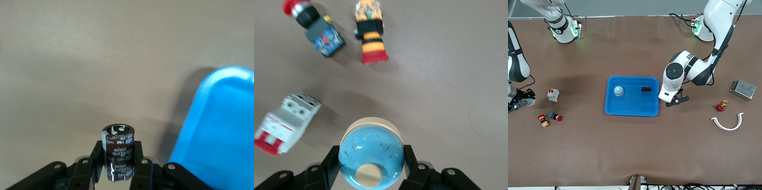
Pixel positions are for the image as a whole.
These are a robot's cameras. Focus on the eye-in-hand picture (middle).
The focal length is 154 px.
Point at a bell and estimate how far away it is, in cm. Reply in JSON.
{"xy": [371, 152], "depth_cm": 12.1}
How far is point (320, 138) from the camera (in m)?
0.257
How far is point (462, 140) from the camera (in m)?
0.260
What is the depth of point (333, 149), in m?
0.145
